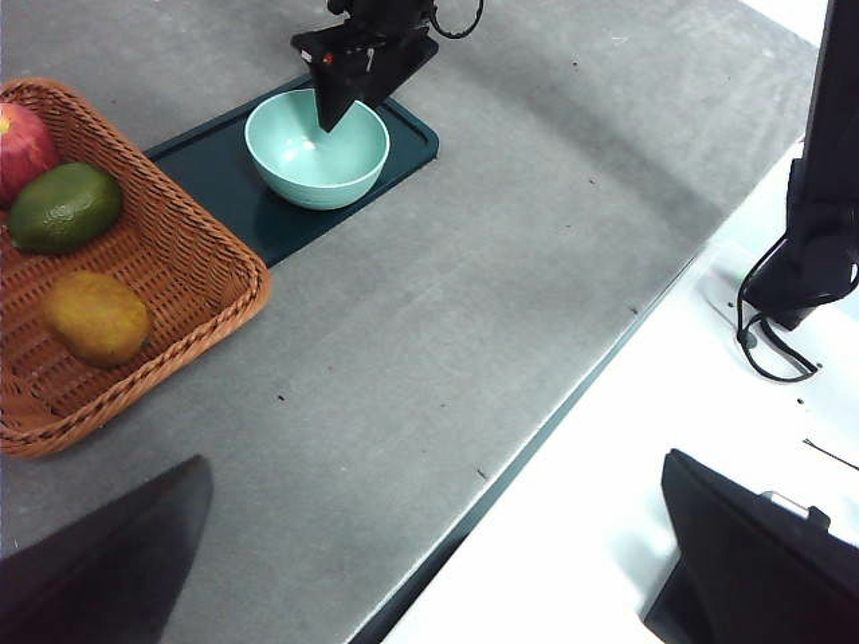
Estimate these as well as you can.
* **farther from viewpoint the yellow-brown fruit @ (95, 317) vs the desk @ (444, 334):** The desk
